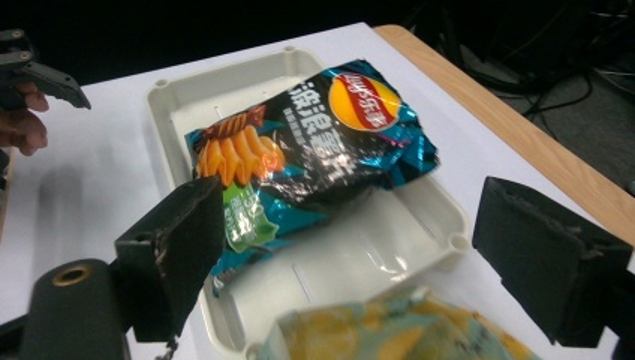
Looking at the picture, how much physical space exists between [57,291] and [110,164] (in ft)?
1.111

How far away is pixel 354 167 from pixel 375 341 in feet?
0.386

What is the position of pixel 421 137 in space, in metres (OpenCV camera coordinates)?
(0.079, -0.032, 0.245)

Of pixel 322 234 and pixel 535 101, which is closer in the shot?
pixel 322 234

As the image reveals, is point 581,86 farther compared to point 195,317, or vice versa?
point 581,86

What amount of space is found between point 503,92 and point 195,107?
4.762 ft

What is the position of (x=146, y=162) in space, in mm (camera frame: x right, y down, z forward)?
(-181, -18, 344)

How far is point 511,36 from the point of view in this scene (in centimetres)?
130.5

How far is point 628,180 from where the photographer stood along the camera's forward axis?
111.6 cm

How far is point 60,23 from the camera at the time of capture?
0.988m

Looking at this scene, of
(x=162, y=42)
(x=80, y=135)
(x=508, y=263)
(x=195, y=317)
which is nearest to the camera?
(x=508, y=263)

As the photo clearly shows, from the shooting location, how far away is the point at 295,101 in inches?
10.35

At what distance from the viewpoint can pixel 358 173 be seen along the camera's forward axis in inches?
9.33

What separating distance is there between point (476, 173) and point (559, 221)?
0.293 metres

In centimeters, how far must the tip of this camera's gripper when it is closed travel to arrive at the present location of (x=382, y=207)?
20.1

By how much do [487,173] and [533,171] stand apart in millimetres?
49

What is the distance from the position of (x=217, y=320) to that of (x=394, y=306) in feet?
0.395

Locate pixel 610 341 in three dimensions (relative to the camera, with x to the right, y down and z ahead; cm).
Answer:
(21.7, 11.9, 24.0)

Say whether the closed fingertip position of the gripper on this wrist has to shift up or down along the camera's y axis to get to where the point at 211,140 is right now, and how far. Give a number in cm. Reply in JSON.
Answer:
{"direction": "up", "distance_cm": 4.0}

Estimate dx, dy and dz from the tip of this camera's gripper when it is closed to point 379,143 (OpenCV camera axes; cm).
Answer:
(3.8, -3.4, 13.2)

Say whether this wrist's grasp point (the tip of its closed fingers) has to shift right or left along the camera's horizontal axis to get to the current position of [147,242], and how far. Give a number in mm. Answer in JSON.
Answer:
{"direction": "left", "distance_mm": 41}

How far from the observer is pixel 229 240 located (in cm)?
23.4

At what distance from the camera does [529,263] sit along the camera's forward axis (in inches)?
2.92

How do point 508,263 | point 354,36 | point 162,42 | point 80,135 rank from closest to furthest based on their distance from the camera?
point 508,263
point 80,135
point 354,36
point 162,42

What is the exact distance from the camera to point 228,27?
1147 mm

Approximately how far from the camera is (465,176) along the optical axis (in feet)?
1.098

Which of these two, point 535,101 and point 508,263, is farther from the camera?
point 535,101
